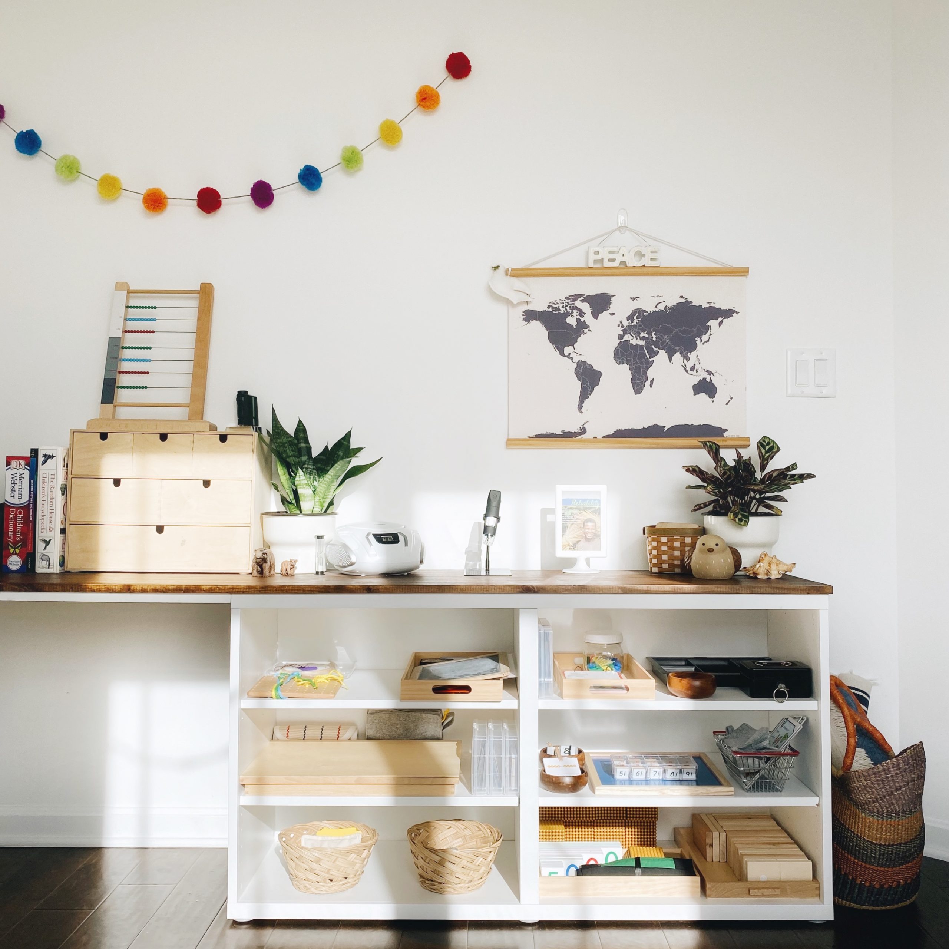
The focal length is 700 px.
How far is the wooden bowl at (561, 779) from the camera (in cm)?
190.8
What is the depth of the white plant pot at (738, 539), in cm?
207.0
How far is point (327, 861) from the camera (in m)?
1.836
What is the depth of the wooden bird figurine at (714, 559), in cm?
197.0
